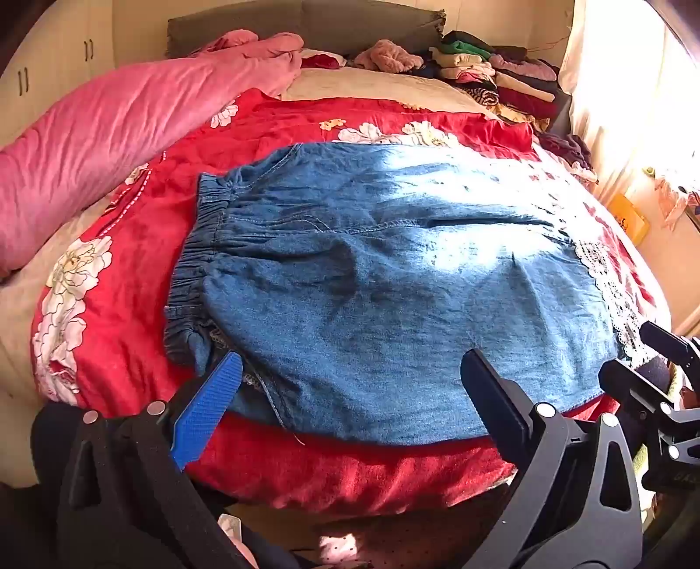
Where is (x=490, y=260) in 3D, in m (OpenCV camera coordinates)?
(0.134, -0.018, 0.231)

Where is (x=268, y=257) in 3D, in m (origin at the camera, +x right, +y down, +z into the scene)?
(-0.063, -0.018, 0.207)

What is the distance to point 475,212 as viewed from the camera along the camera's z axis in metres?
0.258

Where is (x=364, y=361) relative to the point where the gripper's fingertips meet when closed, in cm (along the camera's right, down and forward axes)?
(1.0, 1.8, 3.8)

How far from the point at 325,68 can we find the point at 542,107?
150.5 centimetres

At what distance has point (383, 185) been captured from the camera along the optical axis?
285 millimetres

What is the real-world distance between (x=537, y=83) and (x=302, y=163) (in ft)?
6.758

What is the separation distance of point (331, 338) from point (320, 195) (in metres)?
0.160

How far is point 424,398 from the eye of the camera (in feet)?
0.521

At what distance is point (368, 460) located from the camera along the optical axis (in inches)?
6.12

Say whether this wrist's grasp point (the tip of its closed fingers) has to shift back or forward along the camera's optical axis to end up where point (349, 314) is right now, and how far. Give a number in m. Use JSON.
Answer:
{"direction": "forward", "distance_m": 0.057}

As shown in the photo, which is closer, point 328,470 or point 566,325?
point 328,470

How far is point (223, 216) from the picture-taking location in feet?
0.740

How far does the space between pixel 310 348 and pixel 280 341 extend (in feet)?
0.065

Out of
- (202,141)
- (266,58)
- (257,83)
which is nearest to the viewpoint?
(202,141)

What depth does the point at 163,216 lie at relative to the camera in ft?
0.822

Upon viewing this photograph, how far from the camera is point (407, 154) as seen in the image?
1.165 ft

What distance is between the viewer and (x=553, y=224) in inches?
11.26

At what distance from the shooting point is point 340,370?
6.29 inches

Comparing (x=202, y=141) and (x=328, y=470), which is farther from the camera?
(x=202, y=141)

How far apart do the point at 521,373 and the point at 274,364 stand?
7.23 inches

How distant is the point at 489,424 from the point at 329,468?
0.125m

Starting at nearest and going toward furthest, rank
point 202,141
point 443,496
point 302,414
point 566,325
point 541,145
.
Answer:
point 302,414 < point 443,496 < point 566,325 < point 202,141 < point 541,145

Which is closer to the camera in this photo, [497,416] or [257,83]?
[497,416]

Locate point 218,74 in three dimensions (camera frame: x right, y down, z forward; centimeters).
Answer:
(-31.8, -50.1, 45.9)

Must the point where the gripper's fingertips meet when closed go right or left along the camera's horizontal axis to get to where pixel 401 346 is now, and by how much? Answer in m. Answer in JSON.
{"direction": "right", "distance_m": 0.036}

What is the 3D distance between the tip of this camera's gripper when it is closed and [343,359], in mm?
40
